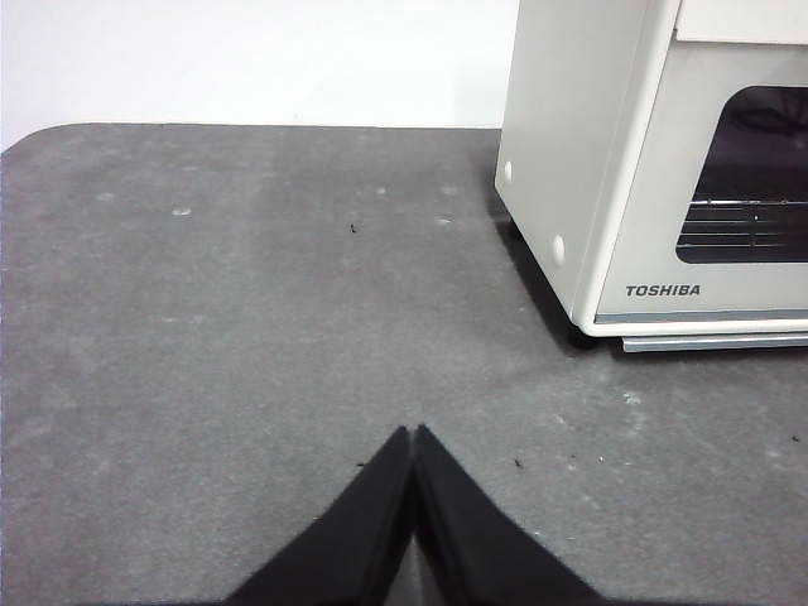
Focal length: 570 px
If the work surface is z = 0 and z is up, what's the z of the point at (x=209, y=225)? 0.0 centimetres
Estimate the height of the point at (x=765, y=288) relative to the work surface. 5.5 centimetres
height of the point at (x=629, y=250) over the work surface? 7.9 centimetres
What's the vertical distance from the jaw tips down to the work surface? 11.8 centimetres
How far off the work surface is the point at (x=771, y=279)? 6.0 centimetres
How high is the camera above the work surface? 21.1 centimetres
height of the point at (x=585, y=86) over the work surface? 14.5 centimetres
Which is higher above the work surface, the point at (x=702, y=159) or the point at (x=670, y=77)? the point at (x=670, y=77)
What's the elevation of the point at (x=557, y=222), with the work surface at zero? 6.8 centimetres
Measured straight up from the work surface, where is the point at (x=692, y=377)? 0.0 centimetres
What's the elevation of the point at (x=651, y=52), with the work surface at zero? 17.1 centimetres
